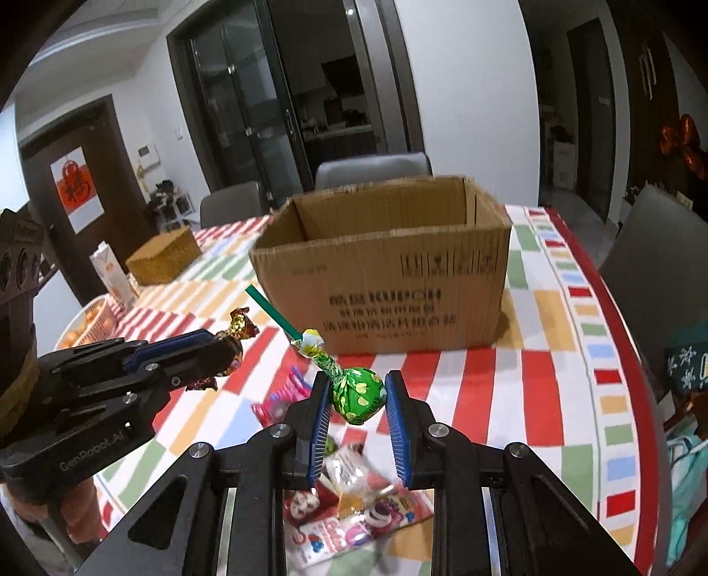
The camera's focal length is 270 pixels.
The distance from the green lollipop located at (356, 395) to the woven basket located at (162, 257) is 28.0 inches.
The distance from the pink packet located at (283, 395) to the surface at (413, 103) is 52.7 inches.
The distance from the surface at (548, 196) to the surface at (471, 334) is 119.9 inches.
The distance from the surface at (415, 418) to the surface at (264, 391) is 10.1 inches.
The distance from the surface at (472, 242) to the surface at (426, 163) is 24.0 inches.
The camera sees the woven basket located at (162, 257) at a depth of 22.6 inches.
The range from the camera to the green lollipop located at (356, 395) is 4.2 inches.
